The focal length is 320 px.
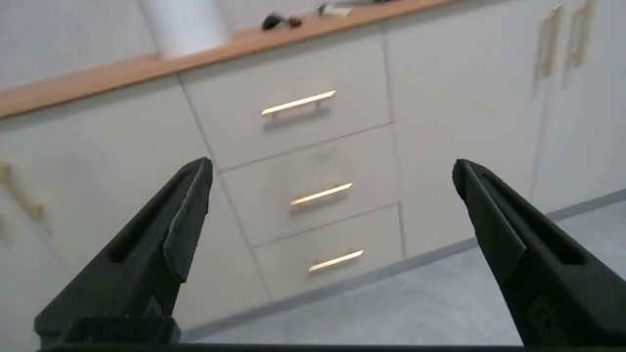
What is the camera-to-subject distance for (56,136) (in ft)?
1.940

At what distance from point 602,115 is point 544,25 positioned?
14.98 inches

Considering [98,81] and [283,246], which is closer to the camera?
[98,81]

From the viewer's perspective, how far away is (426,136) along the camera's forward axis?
777 millimetres

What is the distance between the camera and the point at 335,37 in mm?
613

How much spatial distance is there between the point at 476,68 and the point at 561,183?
561 mm

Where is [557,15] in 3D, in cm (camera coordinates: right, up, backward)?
(54.0, 35.1, -69.9)

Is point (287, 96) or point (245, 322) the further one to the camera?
point (245, 322)

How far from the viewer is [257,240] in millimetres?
815

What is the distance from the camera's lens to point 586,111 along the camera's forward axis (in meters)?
0.862

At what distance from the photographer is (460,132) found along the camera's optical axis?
0.795m

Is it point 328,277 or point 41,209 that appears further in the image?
point 328,277

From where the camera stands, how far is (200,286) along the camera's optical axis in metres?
0.859

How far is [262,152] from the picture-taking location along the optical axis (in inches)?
27.44

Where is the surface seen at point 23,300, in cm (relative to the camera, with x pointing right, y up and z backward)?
(-68.8, -30.2, -76.3)

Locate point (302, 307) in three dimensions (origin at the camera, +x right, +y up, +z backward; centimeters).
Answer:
(-2.6, -39.4, -94.9)

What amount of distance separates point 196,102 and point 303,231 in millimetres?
412

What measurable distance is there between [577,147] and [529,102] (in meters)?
0.279

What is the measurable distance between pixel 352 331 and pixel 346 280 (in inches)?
6.50

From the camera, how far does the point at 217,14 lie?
0.604 meters

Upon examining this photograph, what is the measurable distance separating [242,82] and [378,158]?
361 mm
